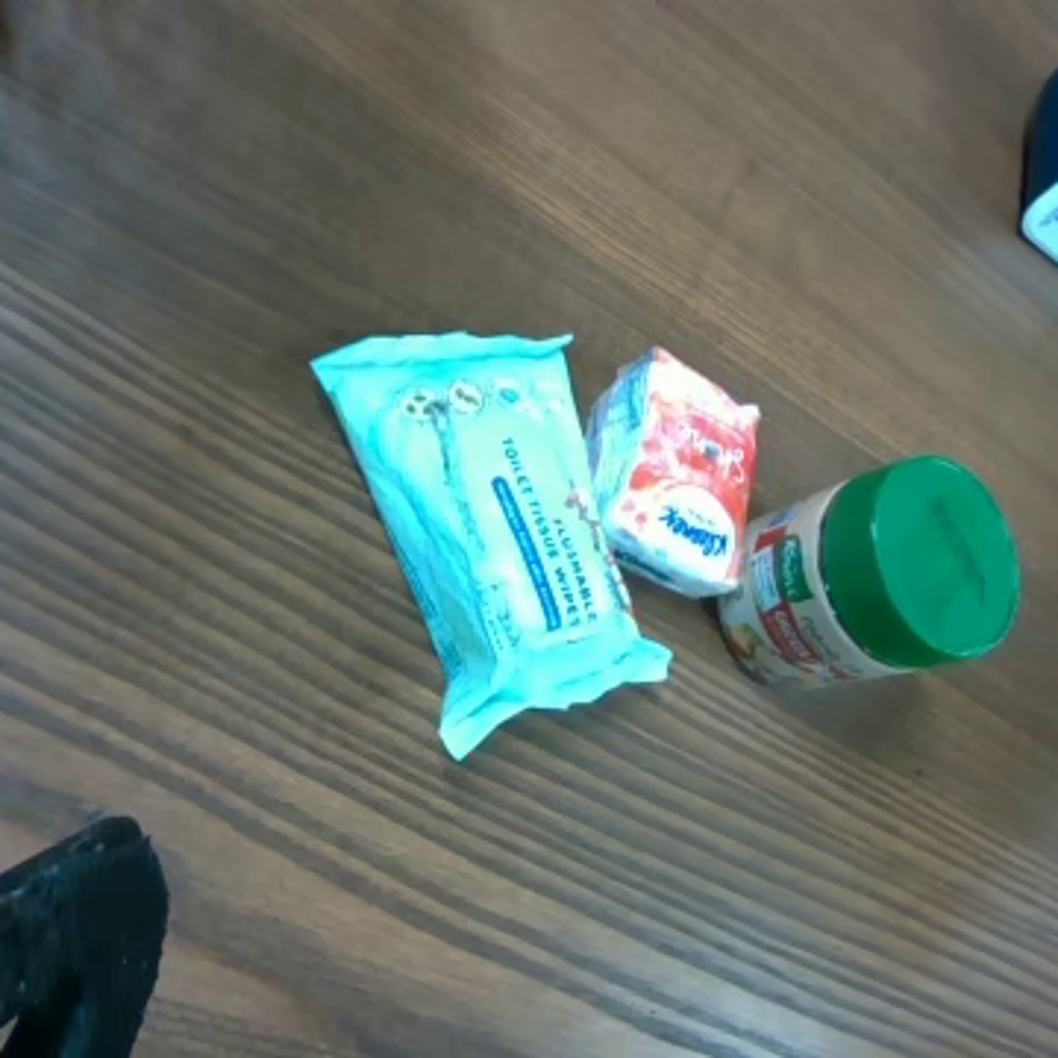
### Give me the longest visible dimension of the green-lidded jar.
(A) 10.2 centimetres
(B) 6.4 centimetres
(A)

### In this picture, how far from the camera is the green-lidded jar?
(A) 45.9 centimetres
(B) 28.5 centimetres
(B)

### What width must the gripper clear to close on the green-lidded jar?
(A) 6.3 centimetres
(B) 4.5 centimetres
(A)

